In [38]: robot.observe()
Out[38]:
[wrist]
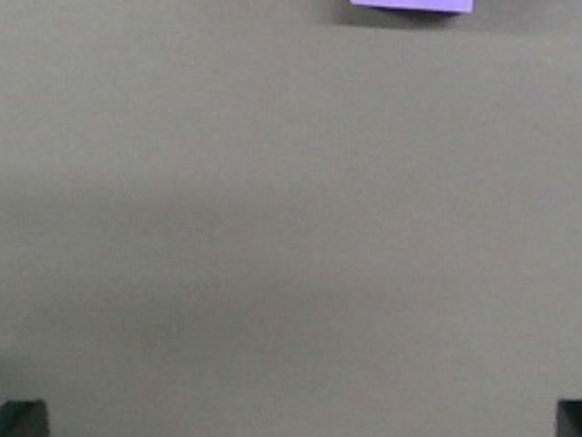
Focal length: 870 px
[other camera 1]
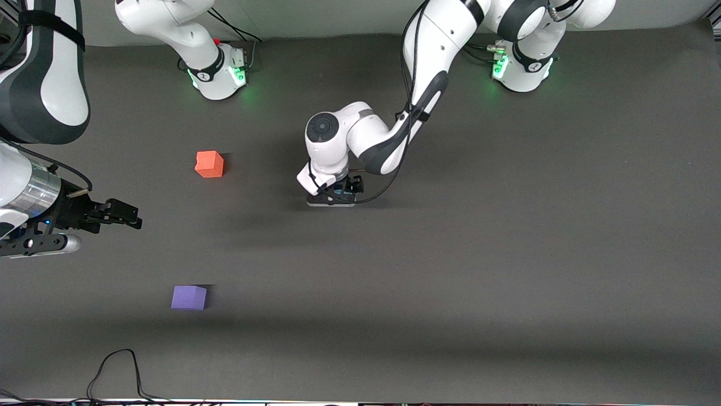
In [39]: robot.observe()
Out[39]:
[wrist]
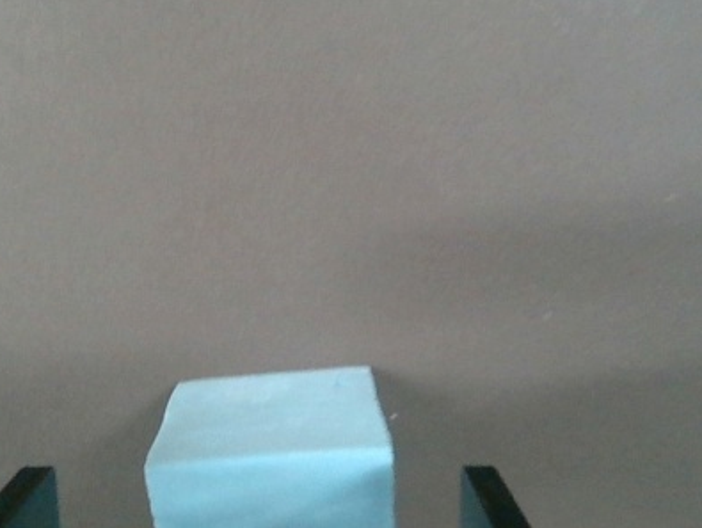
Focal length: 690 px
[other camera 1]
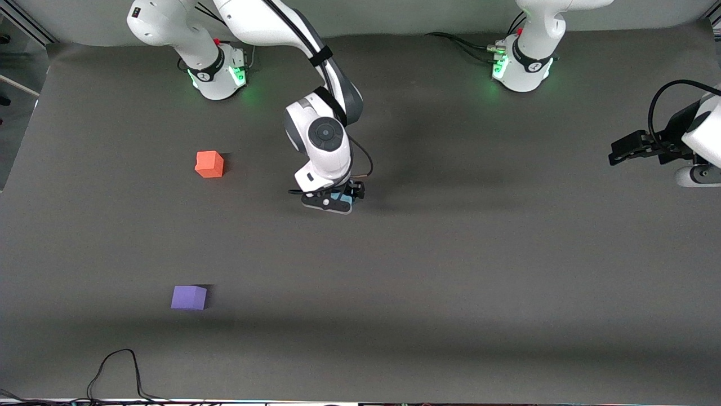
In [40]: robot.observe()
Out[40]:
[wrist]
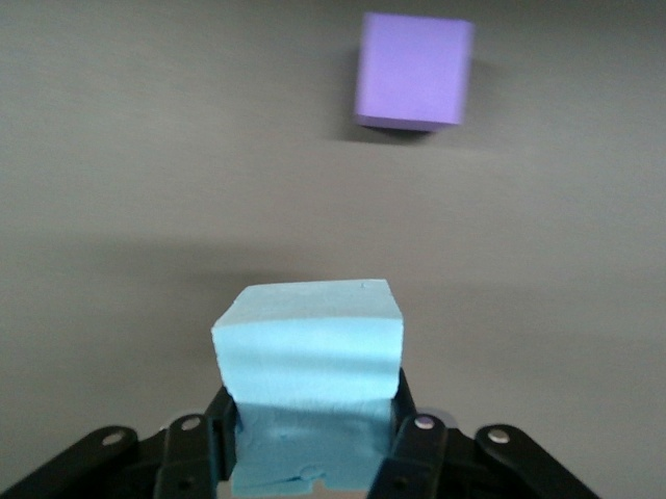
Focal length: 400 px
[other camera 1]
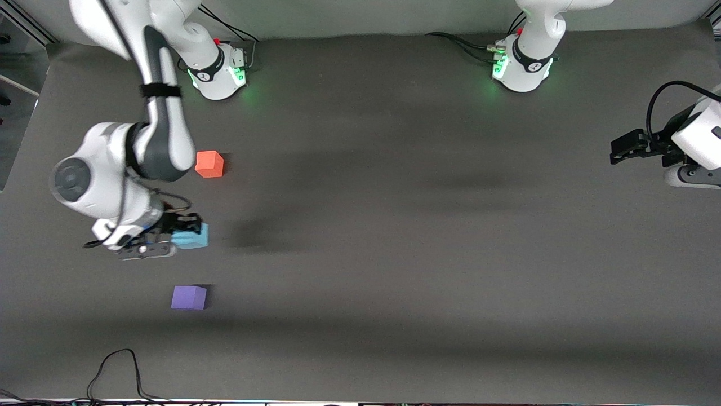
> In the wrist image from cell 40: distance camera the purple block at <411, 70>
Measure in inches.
9.8
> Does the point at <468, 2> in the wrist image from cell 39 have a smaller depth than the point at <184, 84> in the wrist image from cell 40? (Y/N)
Y
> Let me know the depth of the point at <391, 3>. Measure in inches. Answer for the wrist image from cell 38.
16.9
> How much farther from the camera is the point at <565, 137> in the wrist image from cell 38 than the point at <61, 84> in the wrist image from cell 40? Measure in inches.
7.1
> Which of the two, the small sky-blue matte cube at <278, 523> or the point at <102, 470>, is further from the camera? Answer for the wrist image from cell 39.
point at <102, 470>
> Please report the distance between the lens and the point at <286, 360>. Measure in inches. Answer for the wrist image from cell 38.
21.3
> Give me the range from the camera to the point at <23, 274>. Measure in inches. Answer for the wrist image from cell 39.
8.2
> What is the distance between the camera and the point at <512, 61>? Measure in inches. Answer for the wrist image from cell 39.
8.6
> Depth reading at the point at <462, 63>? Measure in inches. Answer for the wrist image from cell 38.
19.2
